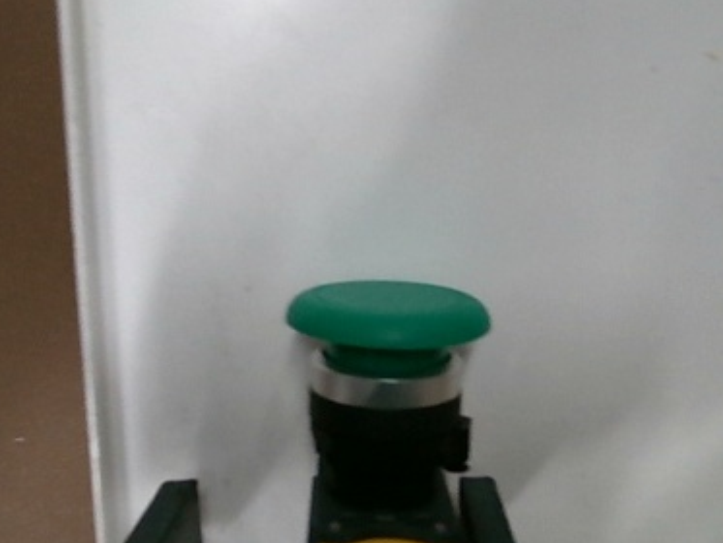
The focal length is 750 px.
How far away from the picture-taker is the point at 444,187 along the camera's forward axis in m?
0.162

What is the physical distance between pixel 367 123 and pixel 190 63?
0.039m

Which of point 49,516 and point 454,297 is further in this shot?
point 49,516

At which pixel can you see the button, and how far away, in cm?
(380,412), 14.0 cm

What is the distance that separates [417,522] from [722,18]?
0.122 meters

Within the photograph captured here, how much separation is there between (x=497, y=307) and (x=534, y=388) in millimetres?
21

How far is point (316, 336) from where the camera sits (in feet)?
0.488

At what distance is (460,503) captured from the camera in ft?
0.480

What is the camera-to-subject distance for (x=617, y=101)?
0.159 m

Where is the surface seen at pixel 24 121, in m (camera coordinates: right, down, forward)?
(-0.106, -0.047, 0.235)

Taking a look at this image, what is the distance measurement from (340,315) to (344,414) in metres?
0.019

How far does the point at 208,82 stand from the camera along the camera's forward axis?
158 mm

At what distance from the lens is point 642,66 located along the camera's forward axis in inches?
6.21

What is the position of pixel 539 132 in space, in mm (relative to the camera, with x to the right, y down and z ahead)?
(38, -30, 160)

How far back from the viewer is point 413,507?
0.143 m

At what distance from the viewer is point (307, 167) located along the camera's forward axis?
0.161 meters

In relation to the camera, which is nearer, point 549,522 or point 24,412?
point 549,522
